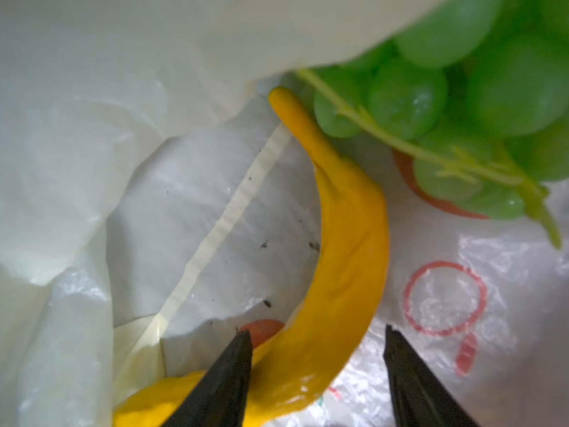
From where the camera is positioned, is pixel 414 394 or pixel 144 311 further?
pixel 144 311

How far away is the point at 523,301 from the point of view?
0.275ft

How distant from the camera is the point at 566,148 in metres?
0.052

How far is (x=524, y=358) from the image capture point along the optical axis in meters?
0.086

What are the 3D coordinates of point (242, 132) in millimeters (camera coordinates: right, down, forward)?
(-19, -36, 118)

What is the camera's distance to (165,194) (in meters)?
0.137

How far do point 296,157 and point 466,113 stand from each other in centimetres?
7.0

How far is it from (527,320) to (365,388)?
0.241 feet

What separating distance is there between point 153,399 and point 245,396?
70mm

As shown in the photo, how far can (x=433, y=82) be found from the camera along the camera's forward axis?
48 millimetres

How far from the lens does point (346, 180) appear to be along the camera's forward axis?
0.081 meters

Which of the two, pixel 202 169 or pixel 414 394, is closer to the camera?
pixel 414 394

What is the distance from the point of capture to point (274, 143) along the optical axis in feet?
0.370

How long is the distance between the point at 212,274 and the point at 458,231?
0.118 metres

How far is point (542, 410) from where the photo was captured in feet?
0.283

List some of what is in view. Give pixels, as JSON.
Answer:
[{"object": "yellow banana", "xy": [351, 240]}]

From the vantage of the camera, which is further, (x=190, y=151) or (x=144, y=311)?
(x=144, y=311)

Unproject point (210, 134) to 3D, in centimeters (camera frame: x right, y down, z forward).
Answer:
(-3.5, -3.7, 12.4)
